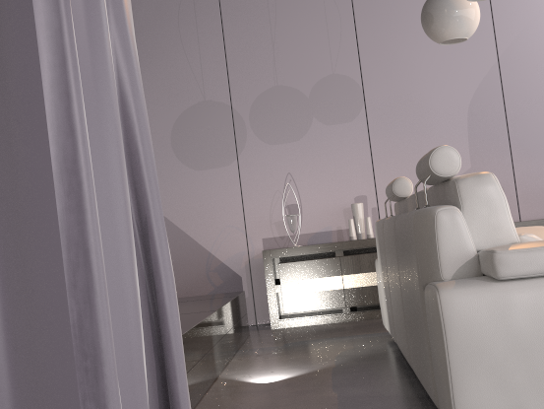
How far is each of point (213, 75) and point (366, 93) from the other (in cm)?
116

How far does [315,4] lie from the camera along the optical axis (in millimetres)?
6626

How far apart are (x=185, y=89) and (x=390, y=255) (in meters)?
3.29

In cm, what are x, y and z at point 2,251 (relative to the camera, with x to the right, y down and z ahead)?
(-27, 5, 86)

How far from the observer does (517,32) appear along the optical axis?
6528 millimetres

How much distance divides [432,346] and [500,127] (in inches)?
169

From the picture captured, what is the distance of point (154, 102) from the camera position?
6.67 meters

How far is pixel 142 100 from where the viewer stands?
1.46 m

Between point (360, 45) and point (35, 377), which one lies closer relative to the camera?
point (35, 377)

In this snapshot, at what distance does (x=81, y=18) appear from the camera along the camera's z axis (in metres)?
1.03

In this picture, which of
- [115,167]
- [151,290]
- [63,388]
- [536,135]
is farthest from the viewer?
[536,135]

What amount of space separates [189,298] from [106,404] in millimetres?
4918

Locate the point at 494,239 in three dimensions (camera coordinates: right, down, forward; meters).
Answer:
(0.64, 0.10, 2.57)

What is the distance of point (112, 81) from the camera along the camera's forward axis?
3.46 ft

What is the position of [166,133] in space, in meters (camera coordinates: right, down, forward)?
(-0.81, -0.55, 6.66)

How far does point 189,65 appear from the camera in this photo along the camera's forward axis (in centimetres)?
667

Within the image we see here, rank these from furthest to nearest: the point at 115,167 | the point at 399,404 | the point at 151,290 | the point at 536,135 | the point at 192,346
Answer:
the point at 536,135
the point at 192,346
the point at 399,404
the point at 151,290
the point at 115,167

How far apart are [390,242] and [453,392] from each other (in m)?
1.45

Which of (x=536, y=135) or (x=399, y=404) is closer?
(x=399, y=404)

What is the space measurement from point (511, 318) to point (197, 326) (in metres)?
1.74

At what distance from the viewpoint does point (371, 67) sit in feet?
21.6

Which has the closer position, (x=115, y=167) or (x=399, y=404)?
(x=115, y=167)

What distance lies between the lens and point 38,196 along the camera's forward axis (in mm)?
850
